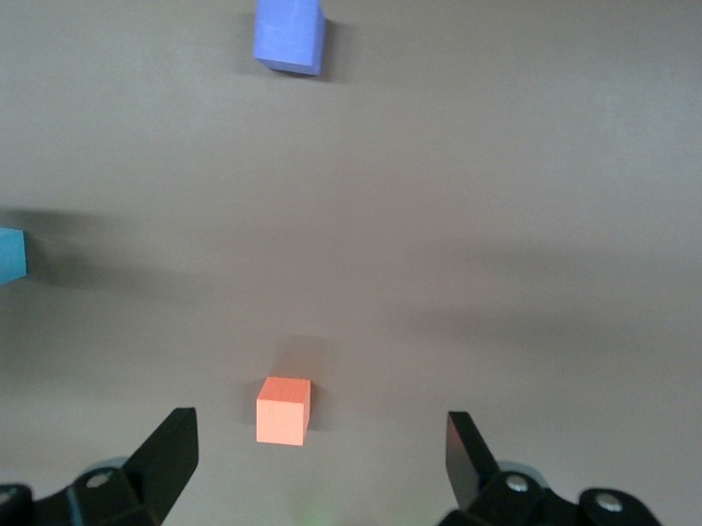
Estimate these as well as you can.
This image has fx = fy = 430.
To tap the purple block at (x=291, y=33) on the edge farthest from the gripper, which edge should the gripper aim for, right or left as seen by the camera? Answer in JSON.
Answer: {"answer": "left"}
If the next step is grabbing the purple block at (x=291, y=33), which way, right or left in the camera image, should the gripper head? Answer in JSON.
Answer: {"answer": "left"}
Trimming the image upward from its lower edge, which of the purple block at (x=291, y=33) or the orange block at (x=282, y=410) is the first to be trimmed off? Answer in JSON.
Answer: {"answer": "the orange block"}
